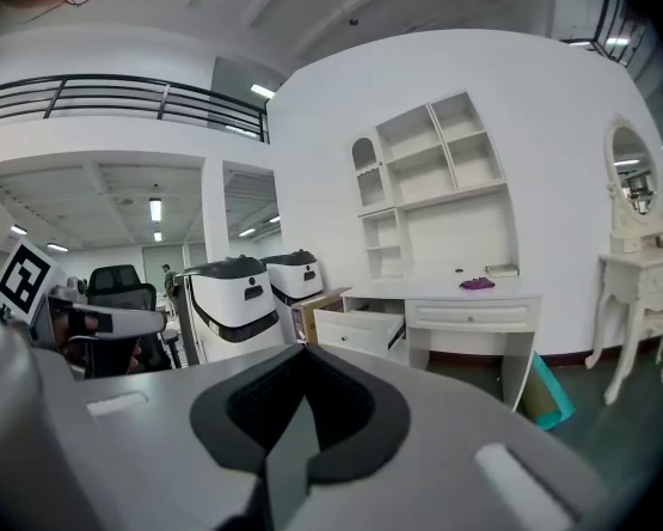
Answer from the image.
Query: Say which is nearer to the lens: point (312, 175) or point (344, 166).
Result: point (344, 166)
Query: Tell me how far it is between point (194, 141) and point (293, 207). No need to be exact.
Result: 1.4 meters
Query: What's the camera's distance to point (194, 141)? No need to be exact.
Result: 1.4 meters
Query: Is point (293, 207) nearer the camera than point (180, 202) is? (Y/N)
Result: Y
Query: Taking depth into account, what's the distance between point (299, 142) and point (180, 202)? No need to be exact.
Result: 2.7 meters
Query: If I'm looking through this camera, how far away is point (422, 104)? No need to be exact.
Result: 0.9 meters
